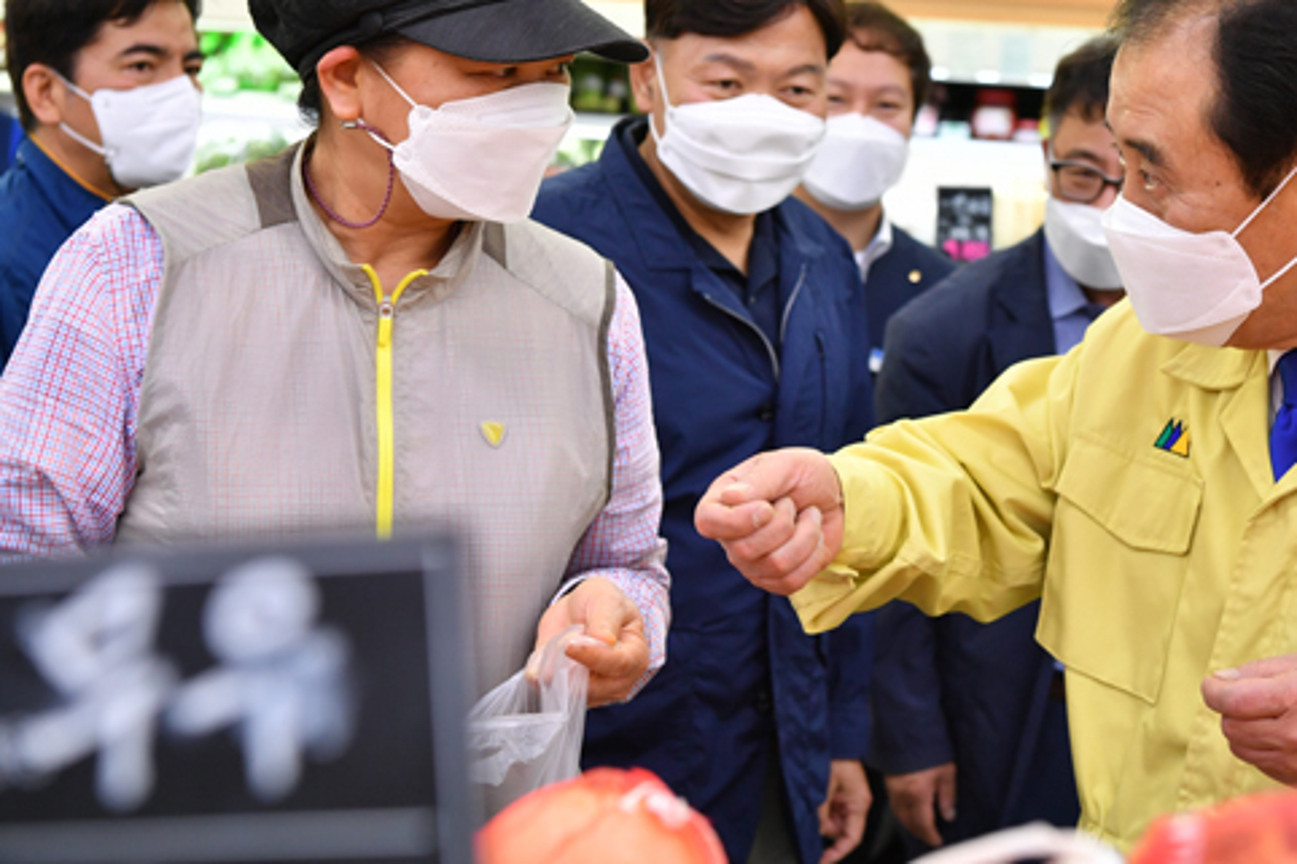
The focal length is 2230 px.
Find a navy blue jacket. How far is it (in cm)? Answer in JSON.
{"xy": [959, 652], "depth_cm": 197.8}
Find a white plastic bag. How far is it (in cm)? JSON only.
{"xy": [531, 728], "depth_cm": 131.3}
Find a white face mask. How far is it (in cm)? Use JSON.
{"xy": [1188, 273], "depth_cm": 140.0}
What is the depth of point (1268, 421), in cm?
142.6
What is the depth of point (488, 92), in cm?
143.5
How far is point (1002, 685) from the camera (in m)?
1.939
